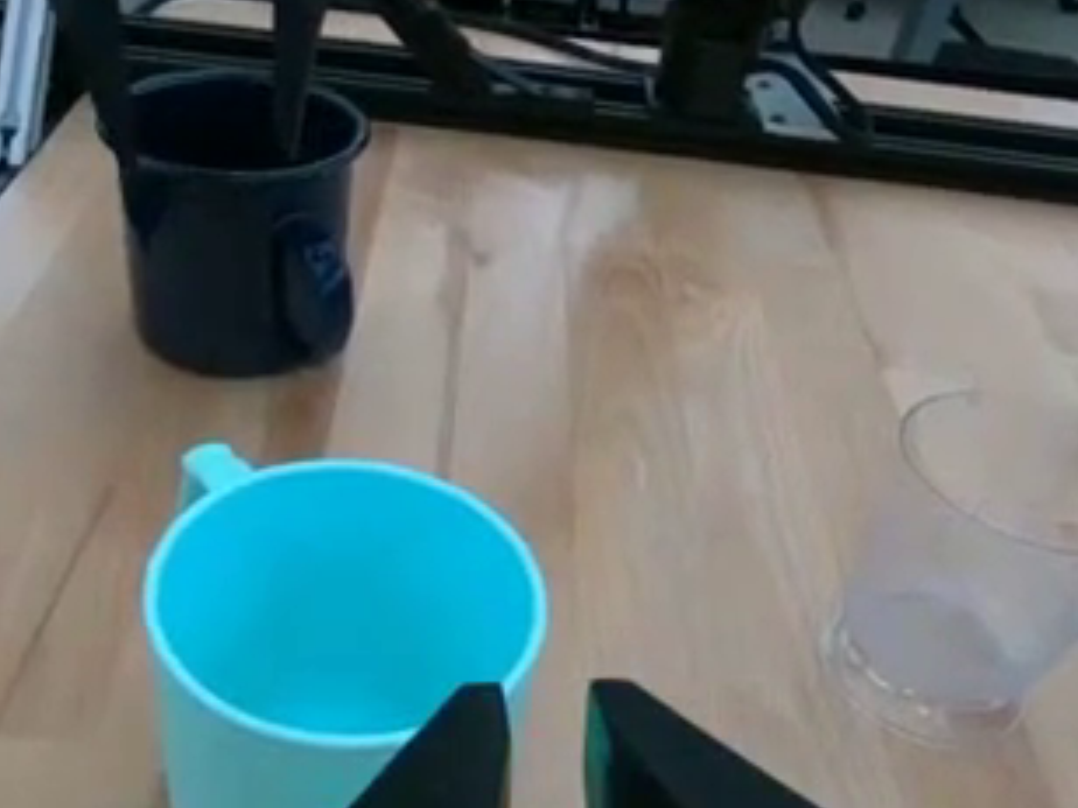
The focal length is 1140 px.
Please work out how wide the dark mug @ [236, 211] is. In cm, please. Return JSON.
Answer:
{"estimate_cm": 8.0}
